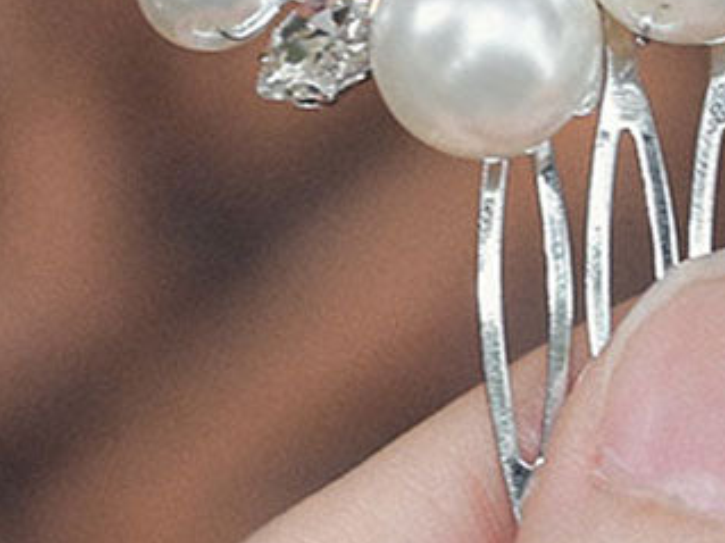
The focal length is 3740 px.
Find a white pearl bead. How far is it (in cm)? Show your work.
Location: (485, 42)
Edges: (371, 64), (601, 21)
Span in pixels = sqrt((601 - 371)^2 + (64 - 21)^2) = 234 px
Physical span: about 1.1 cm
Depth = focal length * physical span / span in pixels = 3740 * 1.1 / 234 = 17.6 cm
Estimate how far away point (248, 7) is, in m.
0.19
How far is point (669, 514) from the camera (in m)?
0.17
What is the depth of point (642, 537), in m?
0.17
